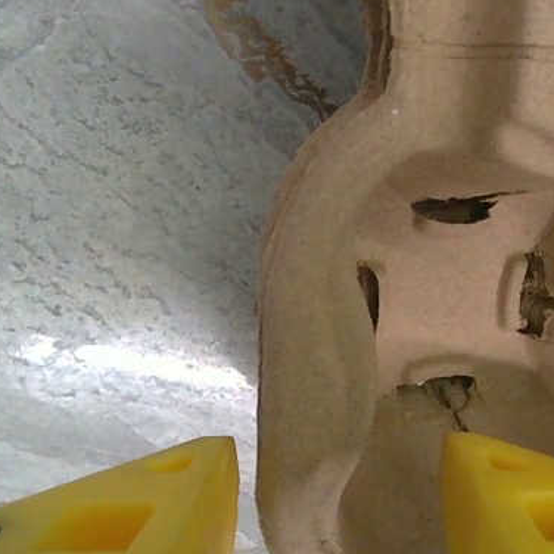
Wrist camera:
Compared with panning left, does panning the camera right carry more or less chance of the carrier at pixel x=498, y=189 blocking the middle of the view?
more
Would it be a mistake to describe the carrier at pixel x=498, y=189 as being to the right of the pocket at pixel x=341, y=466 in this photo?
no
